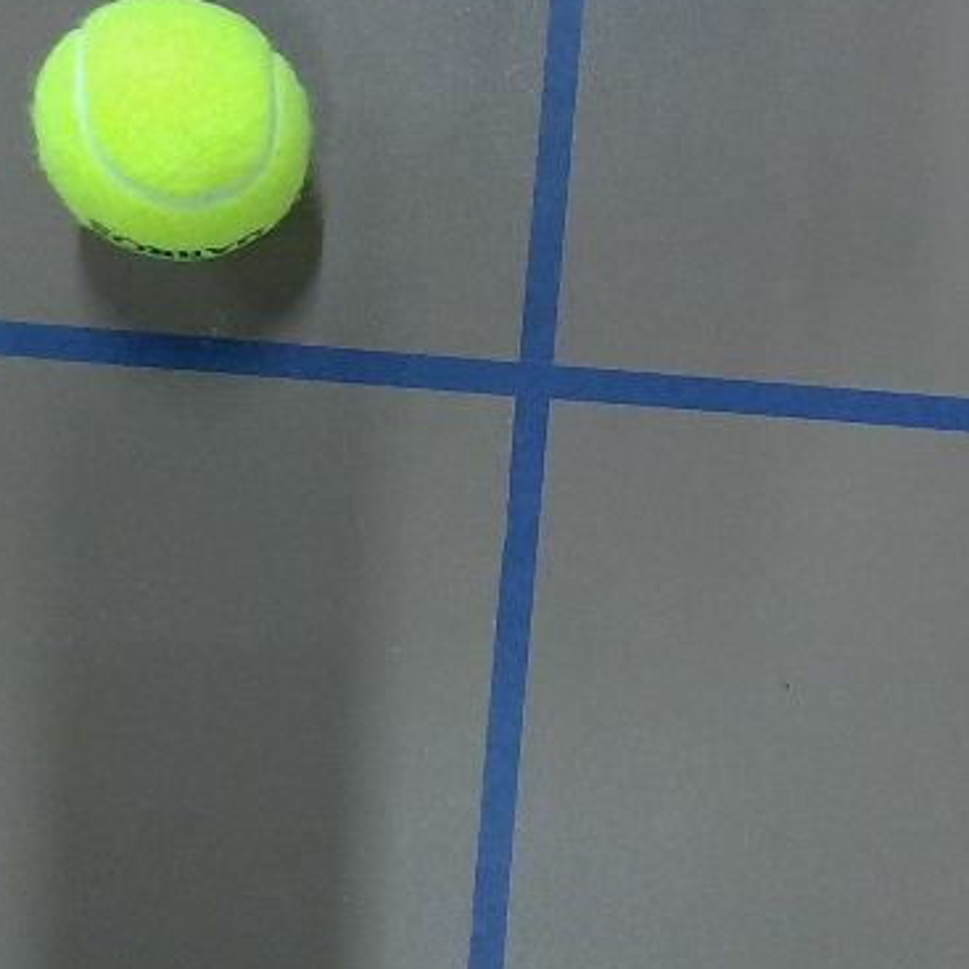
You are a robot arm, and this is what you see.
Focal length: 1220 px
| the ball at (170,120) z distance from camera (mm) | 294 |
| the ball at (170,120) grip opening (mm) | 65 |
